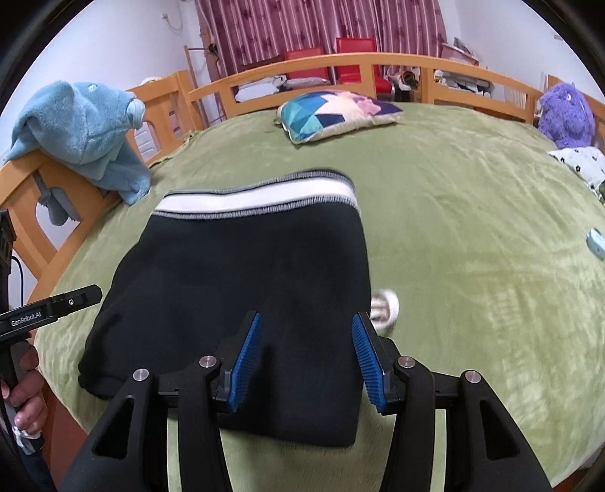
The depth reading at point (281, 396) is 129 millimetres.
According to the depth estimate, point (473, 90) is 1216 millimetres from the camera.
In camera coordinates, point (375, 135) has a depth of 549 millimetres.
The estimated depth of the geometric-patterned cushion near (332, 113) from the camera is 532 millimetres.
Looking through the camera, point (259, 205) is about 238 millimetres away.
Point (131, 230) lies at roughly 440 millimetres from the camera.
